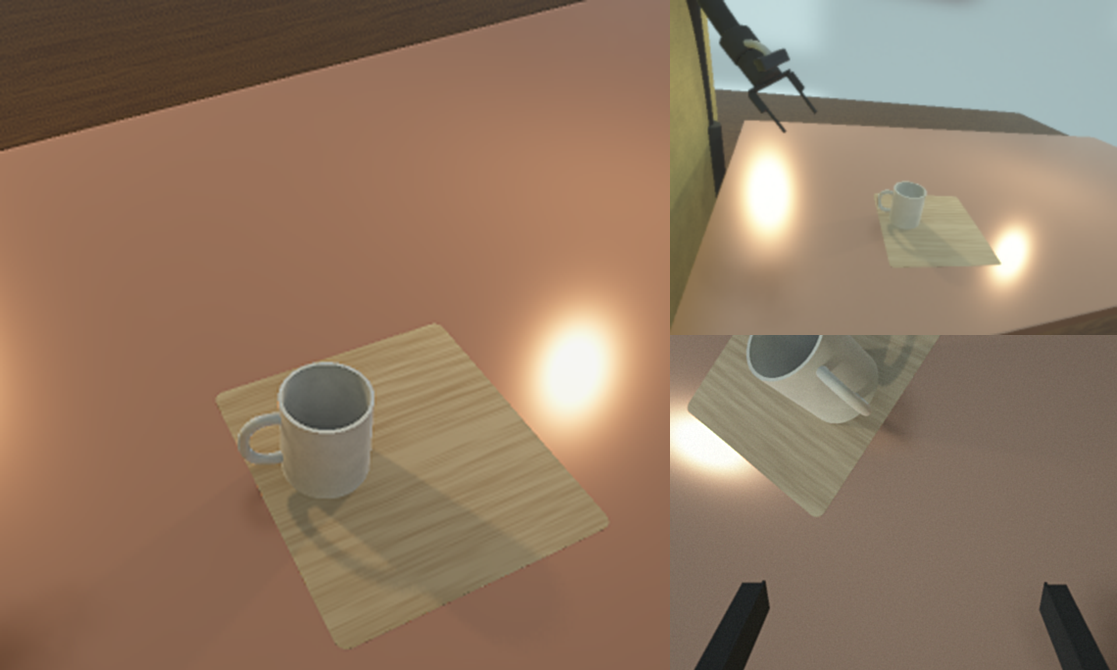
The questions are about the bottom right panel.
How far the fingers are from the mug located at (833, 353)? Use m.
0.270
